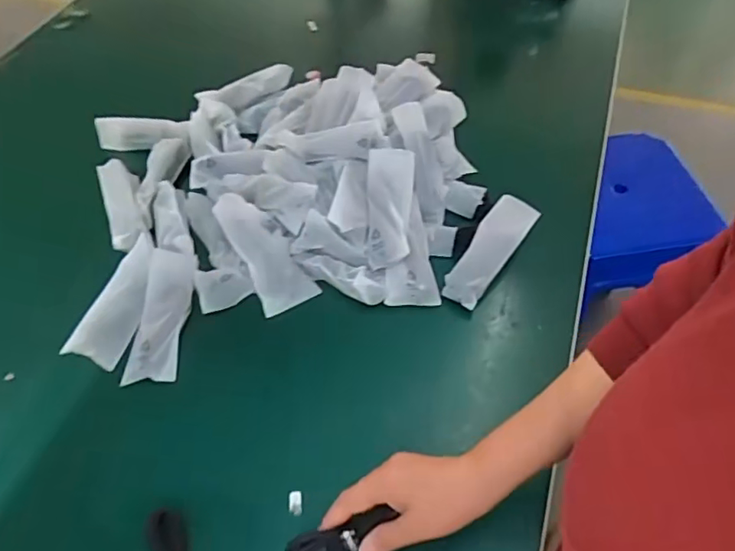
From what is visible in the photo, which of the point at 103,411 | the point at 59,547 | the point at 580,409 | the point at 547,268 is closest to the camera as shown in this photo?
the point at 580,409

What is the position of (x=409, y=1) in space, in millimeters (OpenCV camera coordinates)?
(90, -583, 1202)

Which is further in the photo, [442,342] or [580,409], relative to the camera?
[442,342]

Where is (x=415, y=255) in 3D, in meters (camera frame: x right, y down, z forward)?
(0.054, -0.023, 0.642)

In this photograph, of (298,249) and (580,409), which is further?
(298,249)

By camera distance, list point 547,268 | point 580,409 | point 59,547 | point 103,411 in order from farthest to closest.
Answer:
point 547,268 > point 103,411 > point 59,547 > point 580,409

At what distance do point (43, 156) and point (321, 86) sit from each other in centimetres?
55.9

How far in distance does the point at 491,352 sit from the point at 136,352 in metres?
0.375

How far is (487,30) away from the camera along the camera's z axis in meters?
1.211

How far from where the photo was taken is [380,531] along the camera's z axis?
0.455m

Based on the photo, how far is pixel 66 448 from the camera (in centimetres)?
54.3

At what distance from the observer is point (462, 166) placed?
74.9 centimetres

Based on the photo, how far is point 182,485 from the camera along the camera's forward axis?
1.689 feet

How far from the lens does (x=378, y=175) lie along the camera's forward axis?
0.683 meters

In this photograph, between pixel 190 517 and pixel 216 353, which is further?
pixel 216 353

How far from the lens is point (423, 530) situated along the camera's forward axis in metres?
0.433

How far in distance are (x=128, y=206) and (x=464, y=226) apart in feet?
1.380

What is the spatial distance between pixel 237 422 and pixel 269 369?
66 mm

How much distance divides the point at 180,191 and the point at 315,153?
0.187m

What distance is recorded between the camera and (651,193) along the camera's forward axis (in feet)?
3.432

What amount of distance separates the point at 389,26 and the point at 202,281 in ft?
2.877

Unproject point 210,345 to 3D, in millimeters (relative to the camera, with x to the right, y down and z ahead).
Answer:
(-168, 75, 604)

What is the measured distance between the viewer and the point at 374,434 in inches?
21.89
